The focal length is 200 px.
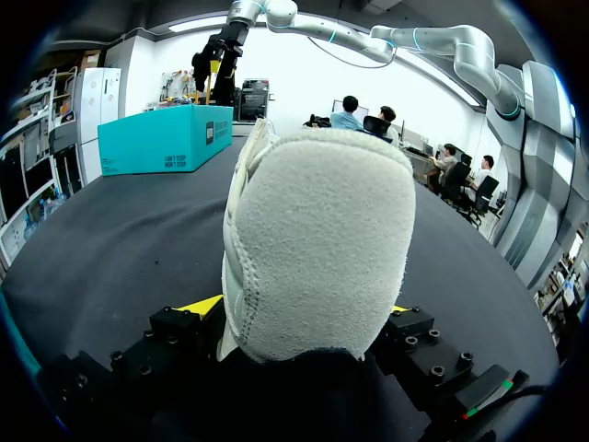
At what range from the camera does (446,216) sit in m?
0.34

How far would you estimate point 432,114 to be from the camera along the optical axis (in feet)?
8.65

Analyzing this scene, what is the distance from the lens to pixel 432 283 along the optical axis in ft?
0.55

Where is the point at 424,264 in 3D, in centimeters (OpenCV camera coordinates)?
(15.9, 4.7, 19.3)

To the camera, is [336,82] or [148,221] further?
[336,82]

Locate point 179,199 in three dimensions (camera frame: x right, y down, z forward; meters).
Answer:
(-0.167, -0.039, 0.249)

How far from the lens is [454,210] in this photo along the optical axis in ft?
1.30

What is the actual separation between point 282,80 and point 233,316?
3235 millimetres

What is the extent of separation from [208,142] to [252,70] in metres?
2.89

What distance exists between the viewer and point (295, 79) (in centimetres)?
238.3

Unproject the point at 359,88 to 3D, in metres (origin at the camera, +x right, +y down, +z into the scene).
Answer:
(1.089, -2.242, 2.476)

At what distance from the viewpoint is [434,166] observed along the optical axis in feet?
8.37

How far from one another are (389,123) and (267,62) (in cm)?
217.4

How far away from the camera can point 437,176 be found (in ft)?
8.50

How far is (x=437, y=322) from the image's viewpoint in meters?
0.12

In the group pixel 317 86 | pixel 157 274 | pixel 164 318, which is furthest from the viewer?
pixel 317 86

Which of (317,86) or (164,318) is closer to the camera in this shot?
(164,318)

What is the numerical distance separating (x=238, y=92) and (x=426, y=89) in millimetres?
3442

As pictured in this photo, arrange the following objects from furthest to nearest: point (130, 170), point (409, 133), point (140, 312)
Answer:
point (409, 133), point (130, 170), point (140, 312)

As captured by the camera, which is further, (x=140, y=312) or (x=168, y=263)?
(x=168, y=263)

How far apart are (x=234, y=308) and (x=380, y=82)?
12.239 ft

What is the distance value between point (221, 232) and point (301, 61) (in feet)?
10.75

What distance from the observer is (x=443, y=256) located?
211 millimetres
